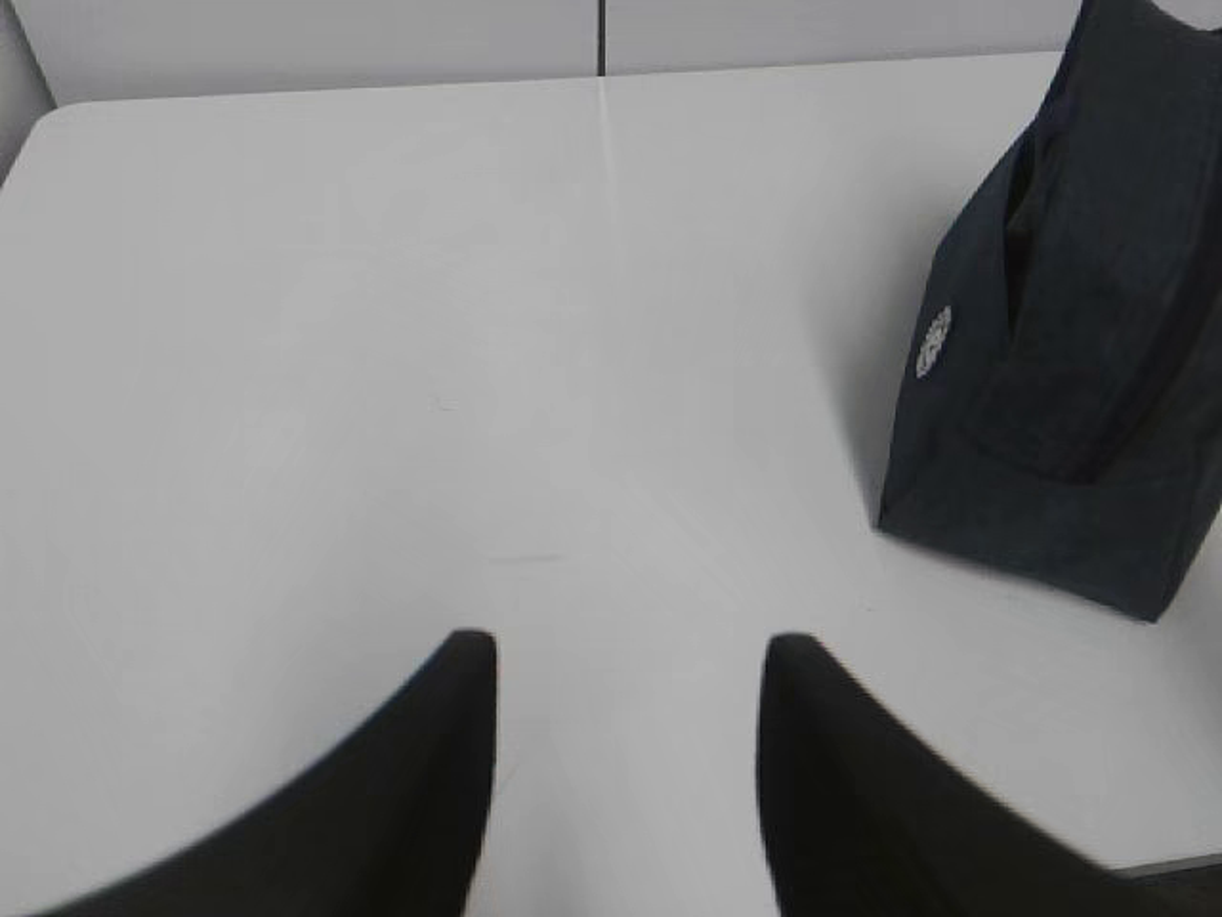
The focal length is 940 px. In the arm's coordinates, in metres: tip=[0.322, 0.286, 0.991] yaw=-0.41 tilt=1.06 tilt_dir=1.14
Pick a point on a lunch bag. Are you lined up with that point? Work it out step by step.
Lunch bag: pixel (1072, 383)
Going straight down, the gripper lands: below the image
Offset right in the image: about 0.149 m
Offset up in the image: about 0.156 m
Image right, in the arm's axes = (cos(yaw), sin(yaw)) = (cos(-0.41), sin(-0.41)) = (0.917, -0.399)
Image up, in the arm's axes = (-sin(yaw), cos(yaw)) = (0.399, 0.917)
Move = offset right * image right + offset up * image up = 0.149 * (0.917, -0.399) + 0.156 * (0.399, 0.917) = (0.199, 0.084) m
Target = tip + move = (0.322, 0.286) + (0.199, 0.084) = (0.521, 0.370) m
Distance to move = sqrt(0.199^2 + 0.084^2) = 0.216 m
Lined up (within 0.02 m)? 0.216 >= 0.02, so no
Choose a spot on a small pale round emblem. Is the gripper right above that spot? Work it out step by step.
Small pale round emblem: pixel (936, 341)
Going straight down, the gripper lands: below the image
Offset right in the image: about 0.138 m
Offset up in the image: about 0.231 m
Image right, in the arm's axes = (cos(yaw), sin(yaw)) = (cos(-0.41), sin(-0.41)) = (0.917, -0.399)
Image up, in the arm's axes = (-sin(yaw), cos(yaw)) = (0.399, 0.917)
Move = offset right * image right + offset up * image up = 0.138 * (0.917, -0.399) + 0.231 * (0.399, 0.917) = (0.219, 0.157) m
Target = tip + move = (0.322, 0.286) + (0.219, 0.157) = (0.541, 0.443) m
Distance to move = sqrt(0.219^2 + 0.157^2) = 0.269 m
Lined up (within 0.02 m)? 0.269 >= 0.02, so no
